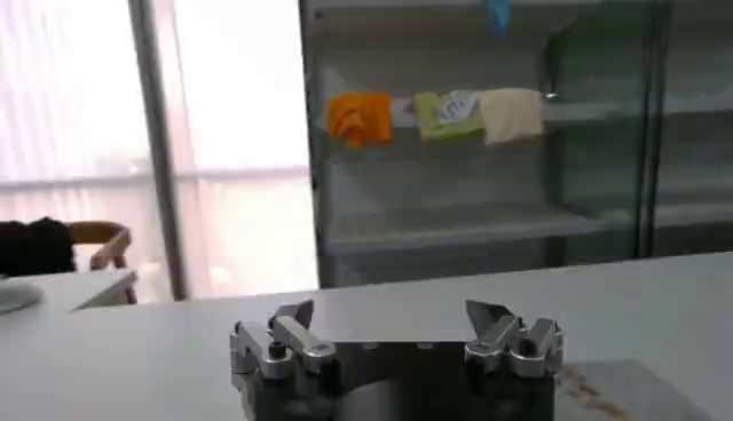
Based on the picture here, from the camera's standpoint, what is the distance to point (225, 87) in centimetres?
160.1

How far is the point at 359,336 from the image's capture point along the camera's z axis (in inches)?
17.33

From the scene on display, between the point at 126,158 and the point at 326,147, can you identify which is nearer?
the point at 326,147

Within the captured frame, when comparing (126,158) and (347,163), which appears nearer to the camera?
(347,163)

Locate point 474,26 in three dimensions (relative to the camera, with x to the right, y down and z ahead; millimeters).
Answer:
(370, -653, 1301)

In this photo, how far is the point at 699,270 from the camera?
1.922ft

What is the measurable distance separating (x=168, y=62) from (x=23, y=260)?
92.8 cm

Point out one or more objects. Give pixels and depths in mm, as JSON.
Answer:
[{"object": "clothes", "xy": [624, 389], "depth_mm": 322}]

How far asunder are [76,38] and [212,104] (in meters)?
0.59

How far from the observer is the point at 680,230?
5.391ft

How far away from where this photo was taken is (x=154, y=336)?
1.522 ft

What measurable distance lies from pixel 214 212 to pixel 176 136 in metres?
0.36

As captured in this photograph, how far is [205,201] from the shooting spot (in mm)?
1673

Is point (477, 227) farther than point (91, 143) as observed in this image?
No

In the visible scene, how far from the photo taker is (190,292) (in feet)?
5.70

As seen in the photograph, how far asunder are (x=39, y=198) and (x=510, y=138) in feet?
6.36

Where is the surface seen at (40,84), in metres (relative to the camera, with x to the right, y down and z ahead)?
(-1.361, -0.546, 1.561)

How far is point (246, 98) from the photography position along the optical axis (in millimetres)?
1610
